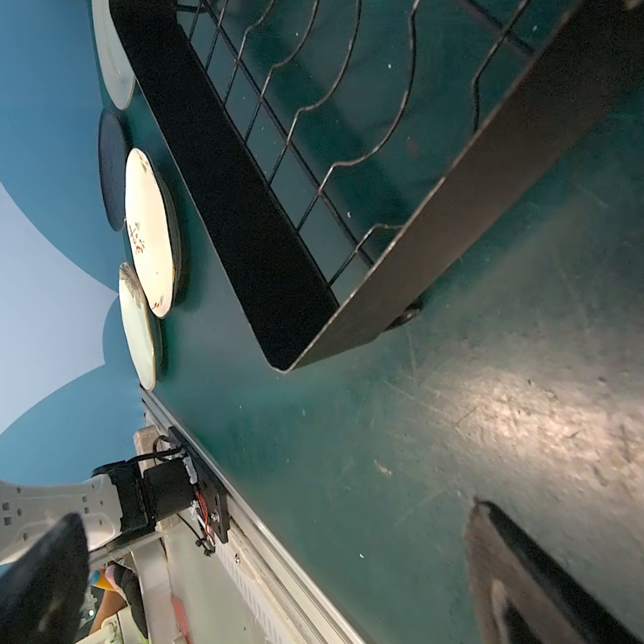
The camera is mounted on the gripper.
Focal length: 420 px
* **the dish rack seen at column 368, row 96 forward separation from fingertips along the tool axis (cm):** 15.6
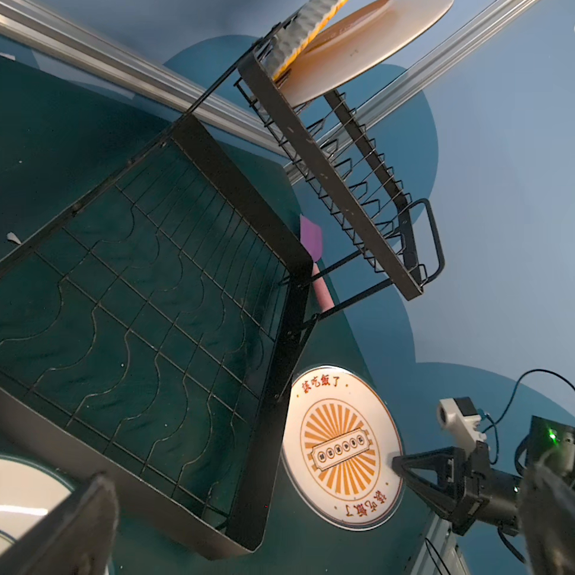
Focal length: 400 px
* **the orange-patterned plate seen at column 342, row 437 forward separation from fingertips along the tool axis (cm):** 28.7
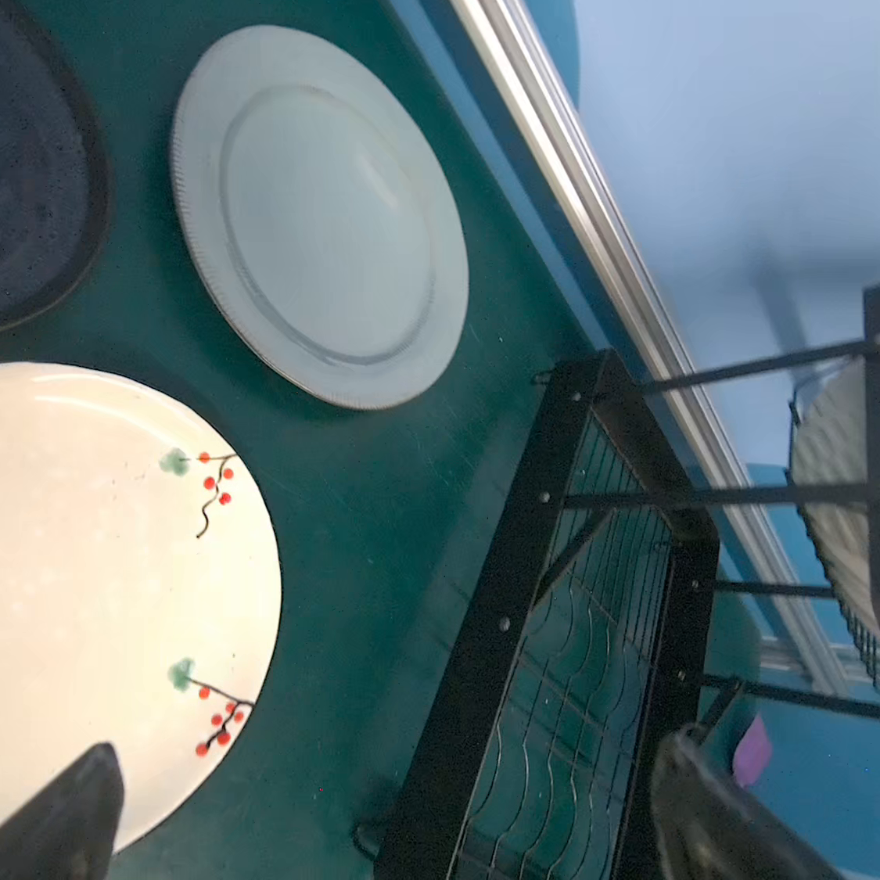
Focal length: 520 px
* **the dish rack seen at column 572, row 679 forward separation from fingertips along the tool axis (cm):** 27.8
